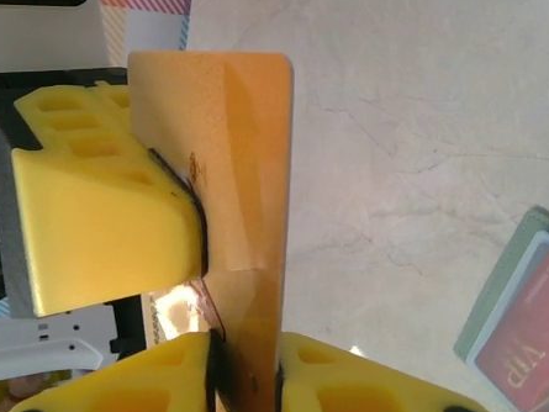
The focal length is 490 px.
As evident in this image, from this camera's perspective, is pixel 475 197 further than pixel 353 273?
No

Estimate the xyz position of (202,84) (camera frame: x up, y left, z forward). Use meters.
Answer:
(0.020, 0.012, 0.080)

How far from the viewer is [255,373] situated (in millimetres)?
82

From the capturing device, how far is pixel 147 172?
0.092 metres

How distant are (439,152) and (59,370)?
0.392m

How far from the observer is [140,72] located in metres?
0.099

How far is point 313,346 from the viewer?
8.4cm

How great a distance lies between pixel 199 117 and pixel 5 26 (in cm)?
8.7

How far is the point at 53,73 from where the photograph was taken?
0.133 metres

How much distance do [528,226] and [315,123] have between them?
0.202 m

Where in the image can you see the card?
[247, 234]

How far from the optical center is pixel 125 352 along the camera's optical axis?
1.528 feet

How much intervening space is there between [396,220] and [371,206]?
0.026 meters

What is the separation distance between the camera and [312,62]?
41.7 cm

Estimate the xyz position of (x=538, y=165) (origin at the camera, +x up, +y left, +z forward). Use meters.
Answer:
(0.021, -0.136, 0.261)

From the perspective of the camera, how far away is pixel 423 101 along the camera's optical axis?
320mm

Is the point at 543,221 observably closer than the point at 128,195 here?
No

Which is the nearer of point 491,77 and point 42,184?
point 42,184
